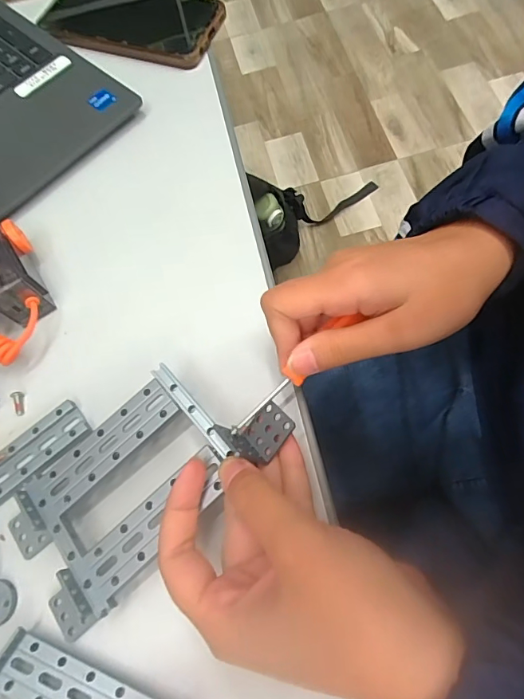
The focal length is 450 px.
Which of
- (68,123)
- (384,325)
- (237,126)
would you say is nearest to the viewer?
(384,325)

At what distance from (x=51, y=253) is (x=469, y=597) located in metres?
0.39

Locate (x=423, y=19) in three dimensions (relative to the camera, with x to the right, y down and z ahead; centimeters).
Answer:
(45.3, -92.1, 121.4)

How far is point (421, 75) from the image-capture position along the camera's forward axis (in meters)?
1.13

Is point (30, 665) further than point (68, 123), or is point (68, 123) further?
point (68, 123)

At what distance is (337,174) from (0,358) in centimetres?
96.9

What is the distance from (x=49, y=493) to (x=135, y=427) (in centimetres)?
5.5

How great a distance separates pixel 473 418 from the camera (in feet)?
1.22

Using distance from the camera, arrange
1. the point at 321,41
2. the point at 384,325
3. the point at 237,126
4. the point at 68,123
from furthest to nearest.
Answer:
1. the point at 321,41
2. the point at 237,126
3. the point at 68,123
4. the point at 384,325

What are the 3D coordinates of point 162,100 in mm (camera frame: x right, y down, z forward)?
(-81, -204, 368)

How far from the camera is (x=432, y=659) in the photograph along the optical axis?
157 millimetres

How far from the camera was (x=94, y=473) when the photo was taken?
0.794 feet

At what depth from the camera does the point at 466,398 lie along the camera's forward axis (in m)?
0.38

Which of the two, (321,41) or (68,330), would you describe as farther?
(321,41)

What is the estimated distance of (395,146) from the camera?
3.528 feet

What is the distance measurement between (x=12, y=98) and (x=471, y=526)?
49.8 centimetres

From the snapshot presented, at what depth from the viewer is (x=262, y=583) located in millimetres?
186

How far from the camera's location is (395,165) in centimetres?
105.2

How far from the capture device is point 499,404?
0.35 meters

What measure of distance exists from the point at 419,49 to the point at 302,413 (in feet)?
4.23

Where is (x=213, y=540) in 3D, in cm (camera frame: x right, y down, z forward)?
(-2.5, 10.1, 24.6)

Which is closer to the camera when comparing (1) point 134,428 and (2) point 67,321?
(1) point 134,428

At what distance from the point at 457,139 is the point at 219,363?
1.05m
